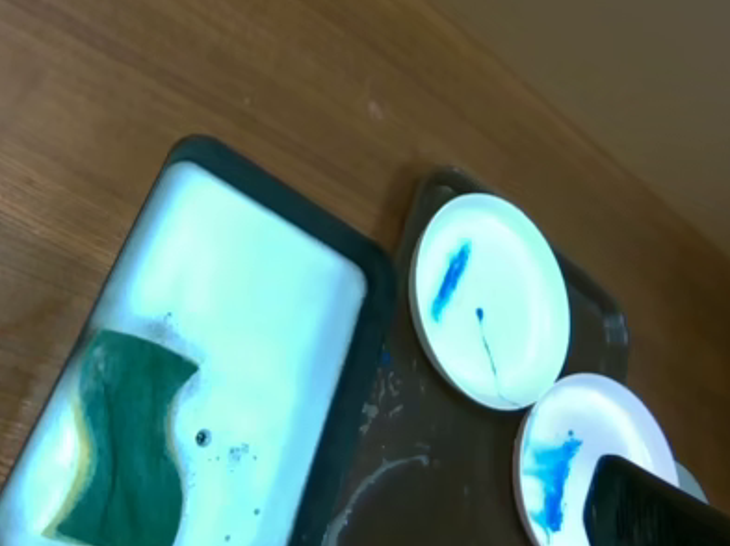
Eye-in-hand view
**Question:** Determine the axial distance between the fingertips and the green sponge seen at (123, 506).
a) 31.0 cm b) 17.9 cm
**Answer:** b

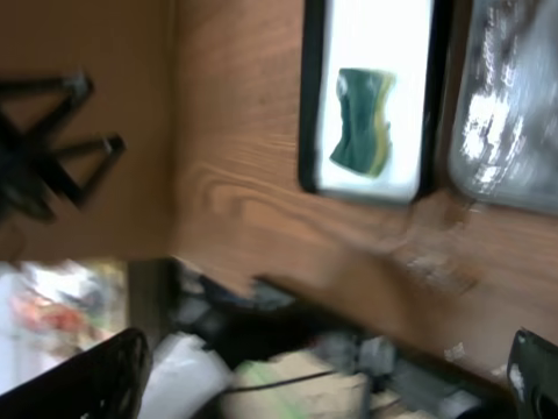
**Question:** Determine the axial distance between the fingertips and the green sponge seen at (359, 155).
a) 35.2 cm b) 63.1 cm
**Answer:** a

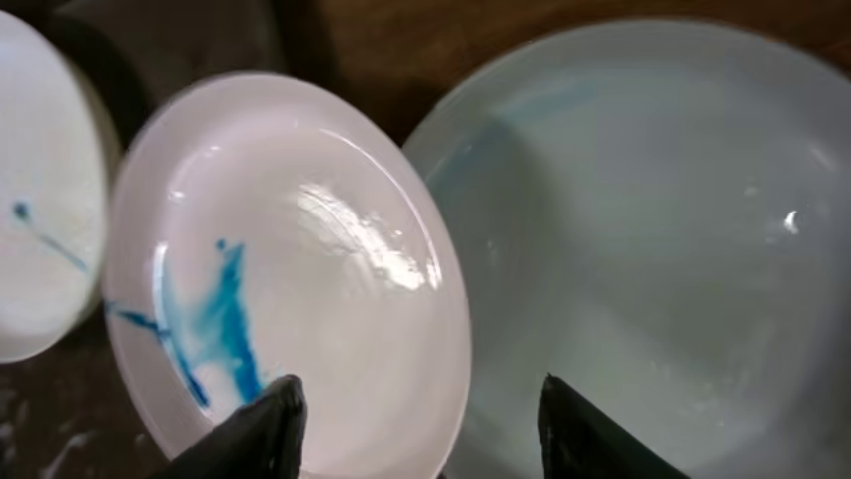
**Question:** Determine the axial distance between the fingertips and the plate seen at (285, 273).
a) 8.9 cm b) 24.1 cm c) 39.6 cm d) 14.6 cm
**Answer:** a

